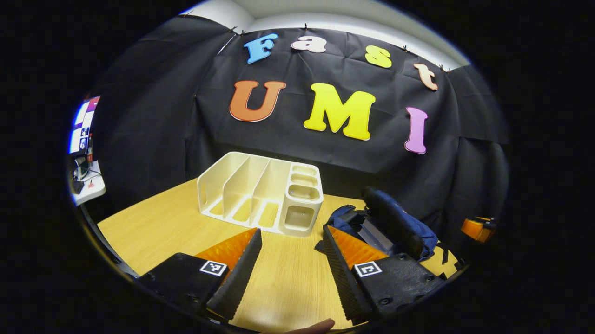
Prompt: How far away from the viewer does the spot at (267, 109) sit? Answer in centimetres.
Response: 70.9 centimetres, roughly.

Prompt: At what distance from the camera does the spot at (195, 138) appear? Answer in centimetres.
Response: 75.0 centimetres, roughly.

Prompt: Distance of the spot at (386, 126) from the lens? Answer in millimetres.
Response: 646 millimetres or so.

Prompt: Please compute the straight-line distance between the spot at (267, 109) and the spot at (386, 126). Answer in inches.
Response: About 25.3 inches apart.

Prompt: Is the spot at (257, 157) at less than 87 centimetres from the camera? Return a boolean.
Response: true

